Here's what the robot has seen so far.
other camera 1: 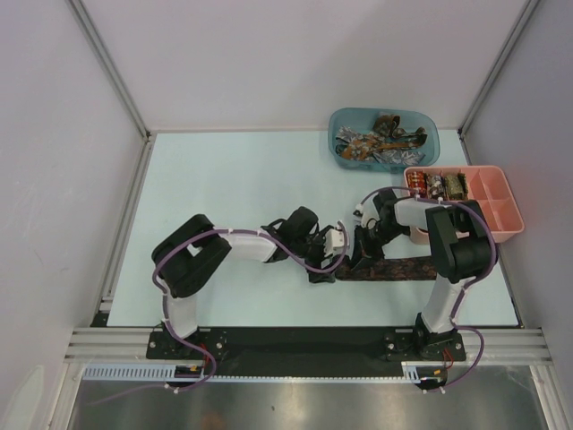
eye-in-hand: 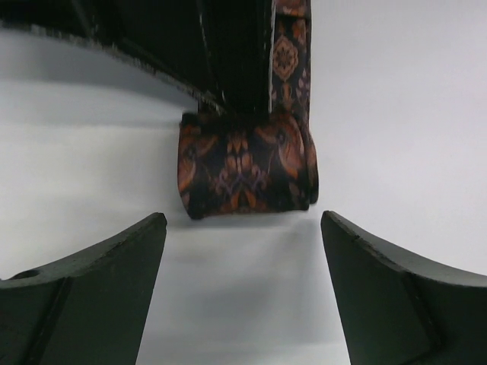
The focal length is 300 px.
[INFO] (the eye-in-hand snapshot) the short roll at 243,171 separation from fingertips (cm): 4.0
